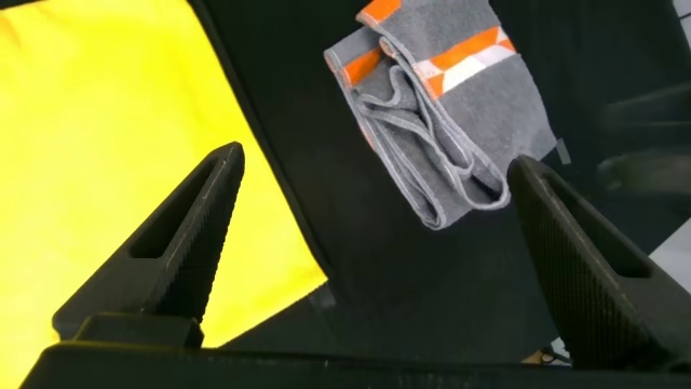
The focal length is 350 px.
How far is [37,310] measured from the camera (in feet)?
0.737

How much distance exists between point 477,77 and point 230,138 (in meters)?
0.245

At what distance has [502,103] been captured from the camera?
353mm

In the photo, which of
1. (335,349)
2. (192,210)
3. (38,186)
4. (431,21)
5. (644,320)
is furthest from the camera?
(431,21)

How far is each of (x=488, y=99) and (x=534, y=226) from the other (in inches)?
11.12

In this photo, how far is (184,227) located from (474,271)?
316 millimetres

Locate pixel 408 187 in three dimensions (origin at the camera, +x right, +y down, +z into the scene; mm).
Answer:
(63, -5, 315)

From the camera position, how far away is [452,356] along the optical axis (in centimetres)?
32.8

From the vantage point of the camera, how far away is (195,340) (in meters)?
0.064

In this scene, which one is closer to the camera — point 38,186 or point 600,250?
point 600,250

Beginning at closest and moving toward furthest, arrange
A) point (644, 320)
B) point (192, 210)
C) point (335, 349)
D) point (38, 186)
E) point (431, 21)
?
1. point (644, 320)
2. point (192, 210)
3. point (38, 186)
4. point (335, 349)
5. point (431, 21)

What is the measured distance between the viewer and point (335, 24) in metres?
0.310

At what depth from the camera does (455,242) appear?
0.336 meters

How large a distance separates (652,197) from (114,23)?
0.599 metres

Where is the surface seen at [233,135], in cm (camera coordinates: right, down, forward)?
(-8.1, -4.4, 26.9)

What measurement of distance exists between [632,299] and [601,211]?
1.365 feet

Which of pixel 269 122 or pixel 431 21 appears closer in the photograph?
pixel 269 122

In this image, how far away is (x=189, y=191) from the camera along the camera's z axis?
0.315 feet

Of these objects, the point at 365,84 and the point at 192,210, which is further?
the point at 365,84

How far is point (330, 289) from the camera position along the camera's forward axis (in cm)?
29.4

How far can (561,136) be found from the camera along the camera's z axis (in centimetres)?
39.0

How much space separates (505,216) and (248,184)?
0.260m

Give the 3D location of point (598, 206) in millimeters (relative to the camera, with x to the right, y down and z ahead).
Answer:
(303, 16, 403)
